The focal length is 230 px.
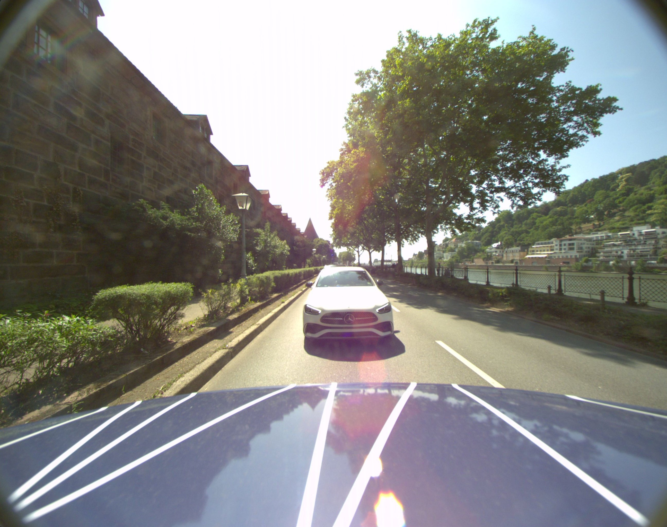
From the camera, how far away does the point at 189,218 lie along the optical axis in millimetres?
10704

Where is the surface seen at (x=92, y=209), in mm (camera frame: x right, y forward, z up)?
(-7741, 7480, 1808)

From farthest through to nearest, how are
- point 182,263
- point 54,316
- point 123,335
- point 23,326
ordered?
point 182,263 → point 54,316 → point 23,326 → point 123,335

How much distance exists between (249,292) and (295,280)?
7020 mm

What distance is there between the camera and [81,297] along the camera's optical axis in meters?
6.58

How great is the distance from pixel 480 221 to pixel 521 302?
70.6ft

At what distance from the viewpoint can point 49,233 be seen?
20.9 feet

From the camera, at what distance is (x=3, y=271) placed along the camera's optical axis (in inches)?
217

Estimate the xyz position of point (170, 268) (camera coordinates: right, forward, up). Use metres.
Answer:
(-6.15, 8.75, -0.09)

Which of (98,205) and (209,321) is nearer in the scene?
(209,321)

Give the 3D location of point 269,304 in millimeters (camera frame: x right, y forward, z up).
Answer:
(-2204, 7859, -1275)

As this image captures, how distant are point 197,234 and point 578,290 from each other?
53.4ft

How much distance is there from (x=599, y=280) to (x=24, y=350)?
14.5 m

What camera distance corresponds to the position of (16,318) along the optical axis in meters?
4.90

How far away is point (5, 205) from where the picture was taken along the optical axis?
5519 mm

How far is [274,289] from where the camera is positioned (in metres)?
10.3

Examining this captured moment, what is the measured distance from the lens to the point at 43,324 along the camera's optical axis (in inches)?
199

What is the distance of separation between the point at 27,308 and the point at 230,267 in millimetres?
11755

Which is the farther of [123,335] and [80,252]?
[80,252]

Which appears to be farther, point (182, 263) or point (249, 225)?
point (249, 225)

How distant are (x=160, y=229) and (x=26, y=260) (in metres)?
3.07

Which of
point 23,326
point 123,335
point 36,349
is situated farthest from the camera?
point 23,326

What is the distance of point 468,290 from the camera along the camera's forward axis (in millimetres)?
10508
